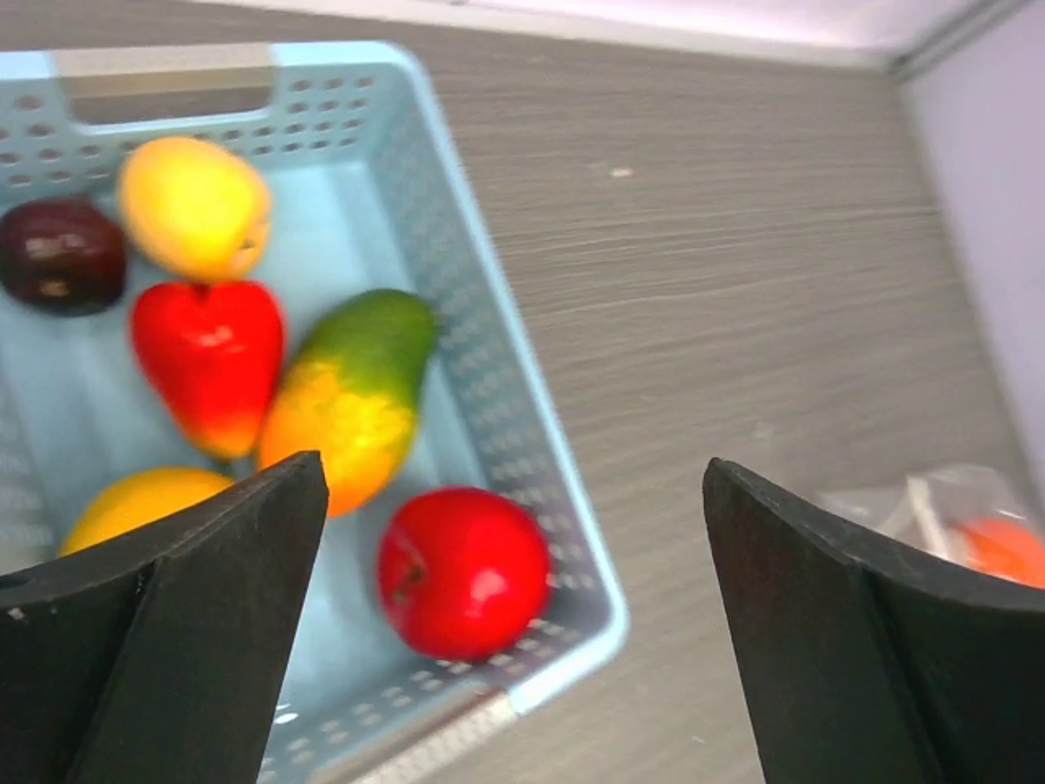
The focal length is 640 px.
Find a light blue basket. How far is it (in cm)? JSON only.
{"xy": [350, 142], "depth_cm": 34.2}
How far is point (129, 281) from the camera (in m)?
0.298
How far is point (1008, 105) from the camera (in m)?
0.615
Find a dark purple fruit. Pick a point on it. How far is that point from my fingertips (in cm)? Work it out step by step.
Where the fingertips would meet: pixel (513, 467), depth: about 14.9 cm
Dark purple fruit: pixel (62, 252), depth: about 25.3 cm
Forward = object depth - fingertip depth = 25.3 - 14.9 = 10.4 cm
Right of the fingertips: about -18.2 cm
Down from the fingertips: about -7.4 cm
Distance = sqrt(forward^2 + right^2 + down^2) = sqrt(10.4^2 + (-18.2)^2 + (-7.4)^2) = 22.2 cm
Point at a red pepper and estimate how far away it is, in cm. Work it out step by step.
Pixel: (208, 342)
Opposite edges: (207, 286), (207, 451)
Apparent size = 451 - 286 = 165 px
Real size: about 7.1 cm
Depth = focal length * real size / apparent size = 640 * 7.1 / 165 = 27.5 cm
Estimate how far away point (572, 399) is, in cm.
39.6
